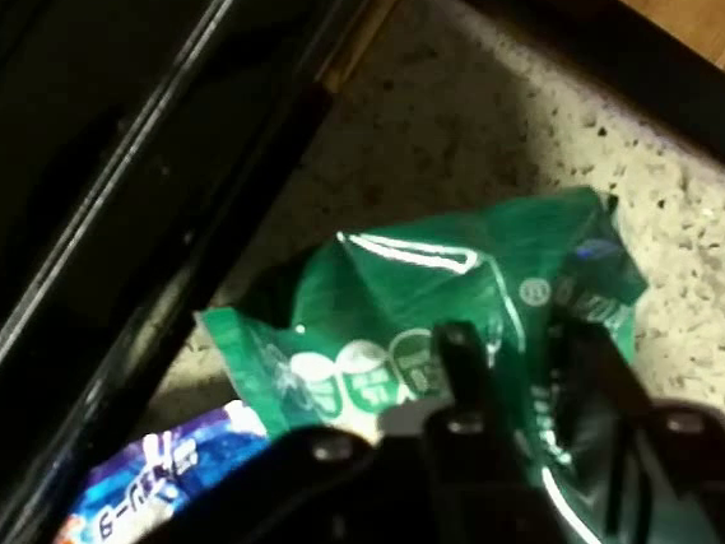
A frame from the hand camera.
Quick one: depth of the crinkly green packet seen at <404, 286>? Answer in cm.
Estimated at 17cm.
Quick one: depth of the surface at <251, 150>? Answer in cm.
Estimated at 18cm.
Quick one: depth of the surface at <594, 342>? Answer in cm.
Estimated at 16cm.
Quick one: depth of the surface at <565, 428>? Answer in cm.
Estimated at 17cm.
